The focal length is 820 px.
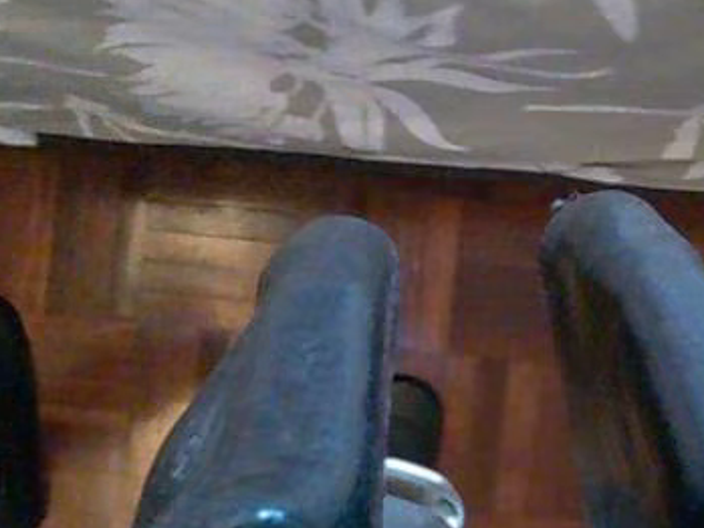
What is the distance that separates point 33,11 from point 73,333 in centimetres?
37.7

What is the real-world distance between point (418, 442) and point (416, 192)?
0.676 feet

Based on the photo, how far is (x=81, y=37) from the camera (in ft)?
1.33

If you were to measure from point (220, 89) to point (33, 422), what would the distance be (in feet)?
1.28

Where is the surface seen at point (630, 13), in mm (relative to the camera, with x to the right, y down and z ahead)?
(116, -105, 329)

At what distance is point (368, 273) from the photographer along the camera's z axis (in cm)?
8.2

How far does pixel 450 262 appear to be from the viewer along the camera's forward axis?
673 millimetres

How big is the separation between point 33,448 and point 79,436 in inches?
1.42

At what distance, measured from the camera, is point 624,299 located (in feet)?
0.23

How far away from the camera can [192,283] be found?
27.44 inches

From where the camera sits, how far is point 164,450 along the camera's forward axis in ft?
0.22

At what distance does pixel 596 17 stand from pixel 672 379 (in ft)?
1.00

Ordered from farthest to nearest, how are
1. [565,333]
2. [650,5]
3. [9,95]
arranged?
[9,95]
[650,5]
[565,333]

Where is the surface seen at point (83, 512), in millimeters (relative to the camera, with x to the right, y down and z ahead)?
(-225, 212, 709)

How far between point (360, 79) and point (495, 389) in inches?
13.43

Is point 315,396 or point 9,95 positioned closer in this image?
point 315,396

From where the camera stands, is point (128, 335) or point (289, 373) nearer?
point (289, 373)

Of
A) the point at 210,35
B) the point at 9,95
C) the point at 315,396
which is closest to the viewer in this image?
the point at 315,396

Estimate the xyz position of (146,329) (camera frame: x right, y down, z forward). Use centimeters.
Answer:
(-17.1, 5.6, 70.3)

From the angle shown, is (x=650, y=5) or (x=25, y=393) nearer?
(x=650, y=5)

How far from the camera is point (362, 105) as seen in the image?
45.5 cm

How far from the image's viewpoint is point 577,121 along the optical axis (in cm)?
44.2

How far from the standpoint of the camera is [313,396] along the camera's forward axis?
6.2 centimetres
